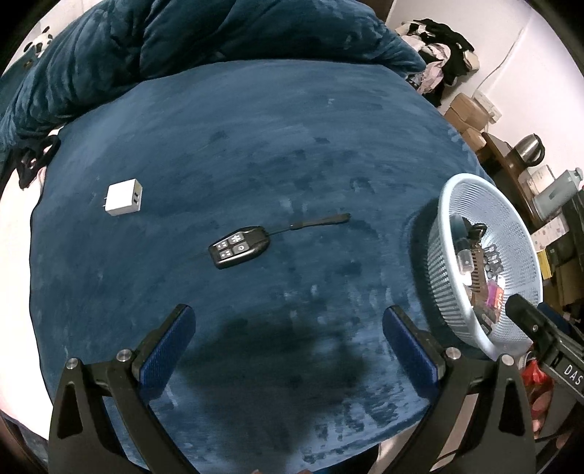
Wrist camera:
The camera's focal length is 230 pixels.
If you measured straight from the point at (339, 132) to the point at (315, 121) with a ruler, what would you get?
1. 1 centimetre
2. 5 centimetres
3. 3 centimetres
2. 5 centimetres

How far is the point at (323, 101) from where the picture was taken?
1. 38 centimetres
2. 78 centimetres
3. 9 centimetres
4. 19 centimetres
1. 38 centimetres

Range to the point at (315, 121)?
1. 35 centimetres
2. 65 centimetres
1. 35 centimetres

Need depth of the point at (247, 121) from the camera.
1. 12 centimetres
2. 33 centimetres
3. 55 centimetres
4. 20 centimetres
2. 33 centimetres

